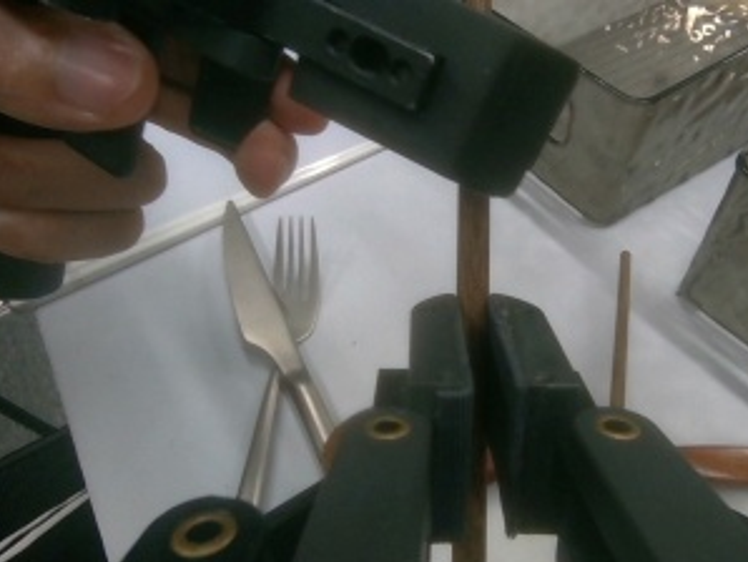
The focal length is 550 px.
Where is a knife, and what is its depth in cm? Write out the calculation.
Position in the image: (257, 302)
Edge pixels: (247, 341), (286, 323)
Size in pixels = √((286 − 247)² + (341 − 323)²) = 43 px
Real size ≈ 1.9 cm
Distance = focal length × real size / size in pixels = 550 × 1.9 / 43 = 24.3 cm
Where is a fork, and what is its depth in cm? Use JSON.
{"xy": [297, 262], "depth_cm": 28.2}
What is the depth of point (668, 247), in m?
0.28
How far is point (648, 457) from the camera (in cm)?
6.1
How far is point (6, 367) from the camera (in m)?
1.02
